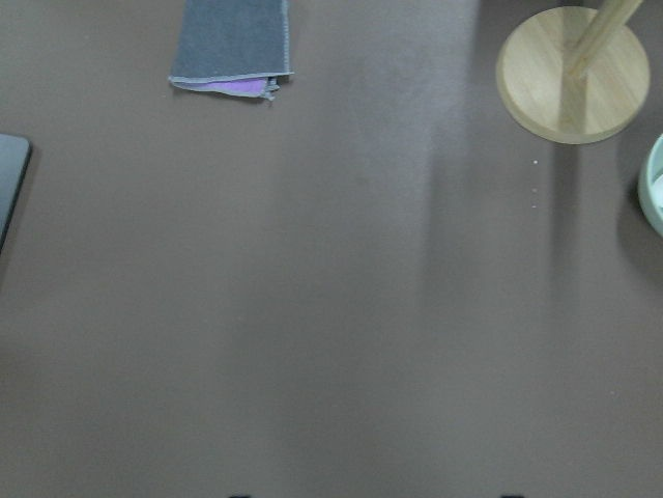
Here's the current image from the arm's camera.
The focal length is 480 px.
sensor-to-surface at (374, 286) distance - 18.6 inches
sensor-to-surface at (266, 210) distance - 19.7 inches
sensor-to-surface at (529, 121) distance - 19.0 inches
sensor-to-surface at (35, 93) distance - 21.7 inches
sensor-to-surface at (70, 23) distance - 22.3 inches
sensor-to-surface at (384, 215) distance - 19.2 inches
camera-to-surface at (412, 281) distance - 18.5 inches
